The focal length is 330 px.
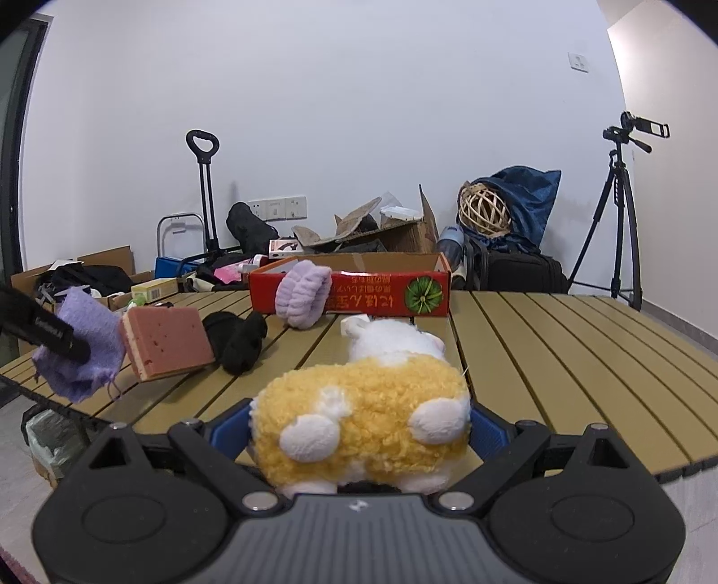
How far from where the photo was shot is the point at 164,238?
1.373 meters

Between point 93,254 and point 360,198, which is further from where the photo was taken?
point 93,254

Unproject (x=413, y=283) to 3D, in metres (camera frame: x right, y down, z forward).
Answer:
(0.079, -0.061, 0.491)

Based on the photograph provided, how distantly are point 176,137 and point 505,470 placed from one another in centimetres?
172.2

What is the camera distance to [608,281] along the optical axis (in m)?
1.095

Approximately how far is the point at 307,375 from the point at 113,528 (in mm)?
87

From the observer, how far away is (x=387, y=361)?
0.125 m

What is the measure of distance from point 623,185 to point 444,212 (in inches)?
26.54

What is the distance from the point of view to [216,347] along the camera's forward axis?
0.360 meters

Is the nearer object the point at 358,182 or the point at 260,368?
the point at 260,368

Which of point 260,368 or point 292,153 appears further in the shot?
point 292,153

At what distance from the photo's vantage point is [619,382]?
0.899ft

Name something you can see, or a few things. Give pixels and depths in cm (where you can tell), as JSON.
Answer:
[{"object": "lilac band", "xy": [303, 294]}, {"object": "red box", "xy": [350, 288], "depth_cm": 51.2}, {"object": "yellow plush", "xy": [364, 422], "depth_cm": 10.9}, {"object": "cloth", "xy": [100, 334], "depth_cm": 23.3}]

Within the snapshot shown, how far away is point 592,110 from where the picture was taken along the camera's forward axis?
0.914m

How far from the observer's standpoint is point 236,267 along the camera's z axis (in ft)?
3.181

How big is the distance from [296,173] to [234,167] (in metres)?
0.292

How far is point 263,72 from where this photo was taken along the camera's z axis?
1.083 m

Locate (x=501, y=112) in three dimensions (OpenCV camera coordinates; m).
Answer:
(0.538, -0.808, 1.008)
